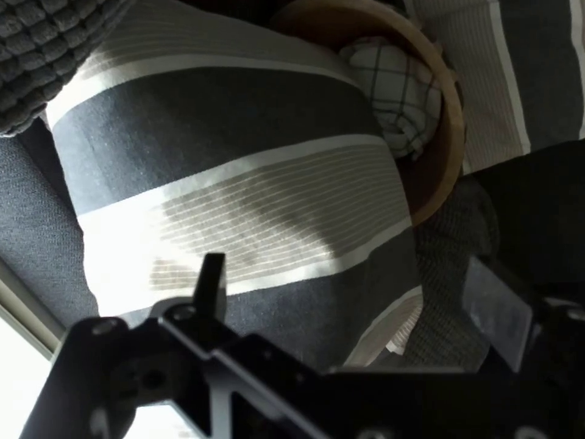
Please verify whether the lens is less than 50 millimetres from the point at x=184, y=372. no
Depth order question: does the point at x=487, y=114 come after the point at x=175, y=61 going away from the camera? yes
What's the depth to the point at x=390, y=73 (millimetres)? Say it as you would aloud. five hundred seventy-three millimetres
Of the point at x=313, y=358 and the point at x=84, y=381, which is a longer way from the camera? the point at x=313, y=358
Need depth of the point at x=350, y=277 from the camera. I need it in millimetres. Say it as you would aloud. three hundred sixteen millimetres
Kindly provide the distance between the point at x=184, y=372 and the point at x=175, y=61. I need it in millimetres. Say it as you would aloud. two hundred thirty-six millimetres
